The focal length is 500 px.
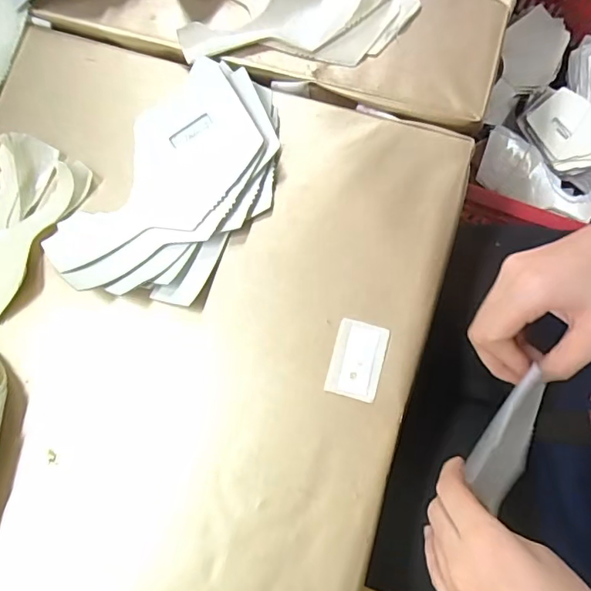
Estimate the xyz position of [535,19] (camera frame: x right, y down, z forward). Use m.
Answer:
(0.360, -0.413, 0.744)

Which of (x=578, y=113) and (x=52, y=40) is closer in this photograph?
(x=52, y=40)

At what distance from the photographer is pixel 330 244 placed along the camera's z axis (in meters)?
0.38

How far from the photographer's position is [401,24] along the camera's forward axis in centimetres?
40.9

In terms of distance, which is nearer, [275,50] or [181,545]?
[181,545]

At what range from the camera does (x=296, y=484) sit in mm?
340

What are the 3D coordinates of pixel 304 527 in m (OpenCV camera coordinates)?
(0.006, 0.155, 0.333)

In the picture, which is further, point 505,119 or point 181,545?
point 505,119

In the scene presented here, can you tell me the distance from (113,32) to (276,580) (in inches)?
17.54

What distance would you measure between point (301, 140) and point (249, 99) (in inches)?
2.05

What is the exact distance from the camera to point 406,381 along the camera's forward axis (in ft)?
1.16

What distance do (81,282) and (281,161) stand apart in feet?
0.58

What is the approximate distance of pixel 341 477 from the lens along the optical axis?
34.1 cm

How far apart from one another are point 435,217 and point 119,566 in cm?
33.1

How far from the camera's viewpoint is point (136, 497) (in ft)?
1.11

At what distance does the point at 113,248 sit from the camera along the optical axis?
14.44 inches

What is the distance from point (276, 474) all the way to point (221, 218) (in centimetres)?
18.6

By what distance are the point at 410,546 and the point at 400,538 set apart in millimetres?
12

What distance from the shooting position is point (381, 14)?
406mm

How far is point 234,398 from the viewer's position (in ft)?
1.15

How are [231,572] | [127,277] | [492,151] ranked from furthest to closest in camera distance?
[492,151] → [127,277] → [231,572]

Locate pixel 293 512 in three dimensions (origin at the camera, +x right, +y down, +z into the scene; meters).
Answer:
(-0.001, 0.147, 0.336)

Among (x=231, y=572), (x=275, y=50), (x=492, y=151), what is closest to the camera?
(x=231, y=572)
